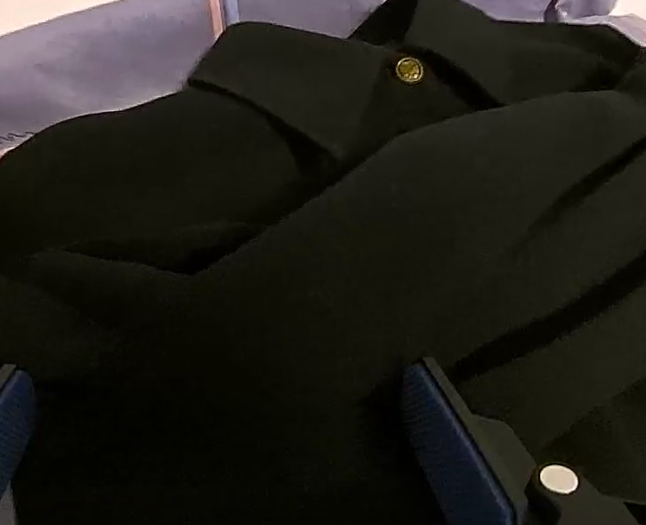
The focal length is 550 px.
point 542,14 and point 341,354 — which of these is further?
point 542,14

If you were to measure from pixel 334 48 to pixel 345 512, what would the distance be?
21.0 cm

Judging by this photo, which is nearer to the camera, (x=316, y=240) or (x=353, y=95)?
(x=316, y=240)

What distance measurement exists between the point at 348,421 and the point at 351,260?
0.135 ft

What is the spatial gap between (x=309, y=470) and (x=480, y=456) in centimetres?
4.8

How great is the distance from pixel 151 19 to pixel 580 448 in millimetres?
299

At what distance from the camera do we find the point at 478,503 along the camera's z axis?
0.280ft

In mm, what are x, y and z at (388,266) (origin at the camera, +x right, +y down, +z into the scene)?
(17, 1, 142)

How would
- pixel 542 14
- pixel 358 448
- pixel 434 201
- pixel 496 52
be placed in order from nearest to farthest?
pixel 358 448 → pixel 434 201 → pixel 496 52 → pixel 542 14

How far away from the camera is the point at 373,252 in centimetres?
14.3

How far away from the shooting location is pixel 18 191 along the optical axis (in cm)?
20.4

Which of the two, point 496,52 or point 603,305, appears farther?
point 496,52

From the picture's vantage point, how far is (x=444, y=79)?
0.823 feet

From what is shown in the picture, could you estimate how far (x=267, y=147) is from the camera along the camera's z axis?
0.229 m

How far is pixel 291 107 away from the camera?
0.776 ft

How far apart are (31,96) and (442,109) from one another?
22.6 centimetres

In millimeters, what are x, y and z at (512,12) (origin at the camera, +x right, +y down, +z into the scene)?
(168, -203, 405)

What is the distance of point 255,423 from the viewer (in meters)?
0.128

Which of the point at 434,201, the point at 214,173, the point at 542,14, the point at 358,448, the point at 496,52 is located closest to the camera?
the point at 358,448

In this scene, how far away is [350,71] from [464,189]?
0.390 feet

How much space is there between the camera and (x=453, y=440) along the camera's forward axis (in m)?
0.100

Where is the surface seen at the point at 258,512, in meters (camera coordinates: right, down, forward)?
(-0.013, 0.060, 0.120)

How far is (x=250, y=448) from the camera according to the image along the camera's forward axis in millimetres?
126
